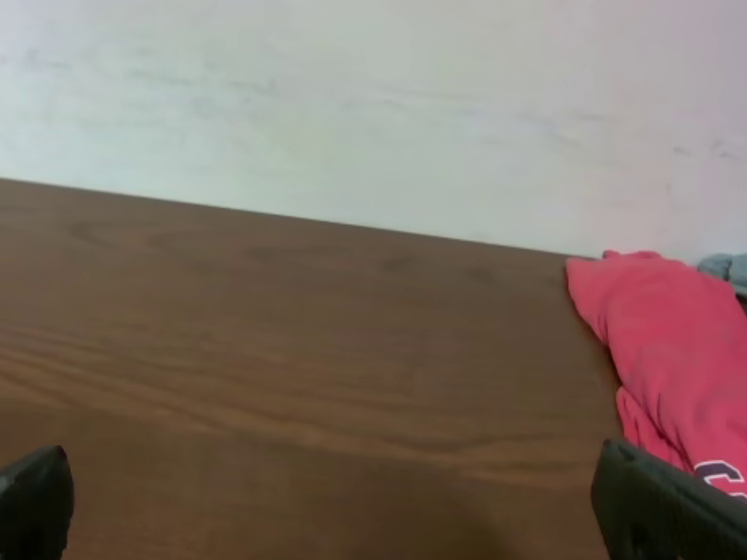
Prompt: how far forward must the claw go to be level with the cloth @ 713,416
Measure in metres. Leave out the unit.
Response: 0.201

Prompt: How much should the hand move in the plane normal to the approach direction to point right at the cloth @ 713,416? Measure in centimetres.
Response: right 24.3, down 13.9

